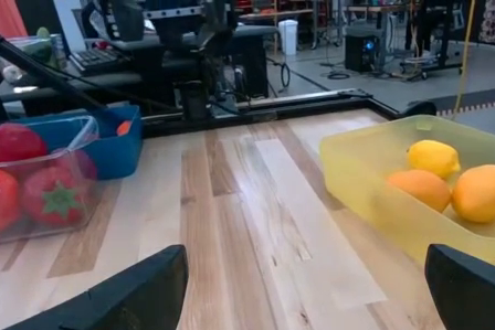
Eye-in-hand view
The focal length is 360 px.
Distance, please: fingertips to the green calyx at (60, 199). In mm, please.
Answer:
394 mm
